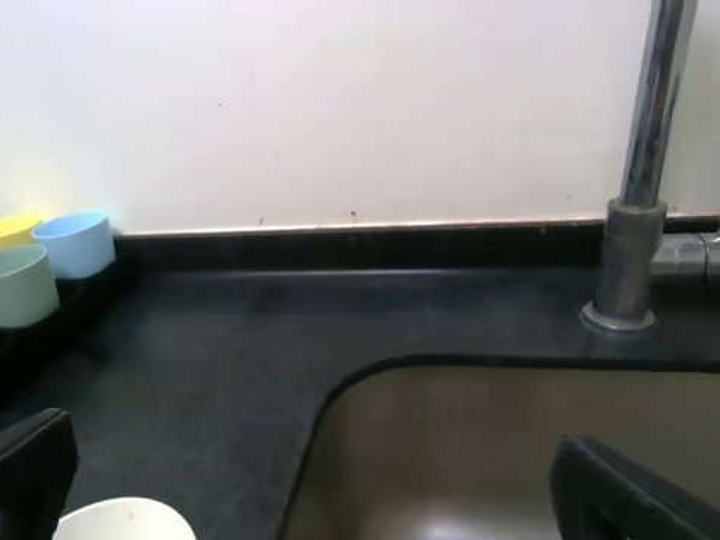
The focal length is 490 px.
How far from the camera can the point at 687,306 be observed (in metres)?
0.41

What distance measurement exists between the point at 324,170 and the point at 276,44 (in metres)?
0.12

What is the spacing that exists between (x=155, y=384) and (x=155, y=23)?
33.6 cm

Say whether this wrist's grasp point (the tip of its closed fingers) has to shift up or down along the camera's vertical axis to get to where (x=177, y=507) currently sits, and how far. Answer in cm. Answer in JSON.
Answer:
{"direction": "down", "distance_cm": 10.0}

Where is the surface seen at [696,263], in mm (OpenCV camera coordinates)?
(238, -5, 372)

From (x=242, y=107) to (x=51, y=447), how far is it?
1.451ft

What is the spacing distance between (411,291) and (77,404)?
0.968ft

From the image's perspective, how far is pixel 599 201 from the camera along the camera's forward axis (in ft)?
1.59

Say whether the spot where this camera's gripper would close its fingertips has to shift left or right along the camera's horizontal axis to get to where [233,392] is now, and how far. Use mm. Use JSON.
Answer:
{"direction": "left", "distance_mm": 84}

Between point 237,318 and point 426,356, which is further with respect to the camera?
point 237,318

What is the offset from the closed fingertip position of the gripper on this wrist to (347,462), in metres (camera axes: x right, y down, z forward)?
(0.001, 0.083, 0.204)

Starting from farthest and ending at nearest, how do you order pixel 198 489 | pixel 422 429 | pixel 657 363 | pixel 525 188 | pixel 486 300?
pixel 525 188 → pixel 486 300 → pixel 657 363 → pixel 422 429 → pixel 198 489

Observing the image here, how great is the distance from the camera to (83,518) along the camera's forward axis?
6.70 inches

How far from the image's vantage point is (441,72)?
17.69 inches

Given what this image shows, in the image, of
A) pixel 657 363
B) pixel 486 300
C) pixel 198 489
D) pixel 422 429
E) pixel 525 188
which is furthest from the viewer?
pixel 525 188

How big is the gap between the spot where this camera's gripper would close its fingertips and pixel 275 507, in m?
0.20

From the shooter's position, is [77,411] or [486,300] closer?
[77,411]

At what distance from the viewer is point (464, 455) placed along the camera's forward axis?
0.990 feet

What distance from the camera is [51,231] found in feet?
1.59

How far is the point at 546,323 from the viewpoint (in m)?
0.40

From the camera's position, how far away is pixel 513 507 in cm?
27.0

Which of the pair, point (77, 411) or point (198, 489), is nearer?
point (198, 489)

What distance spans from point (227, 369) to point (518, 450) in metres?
0.21

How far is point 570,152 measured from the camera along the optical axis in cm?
46.9

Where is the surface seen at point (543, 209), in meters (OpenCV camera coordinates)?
(0.176, -0.059, 0.493)

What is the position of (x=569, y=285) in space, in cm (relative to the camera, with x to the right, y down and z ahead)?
(18.4, 1.4, 45.3)
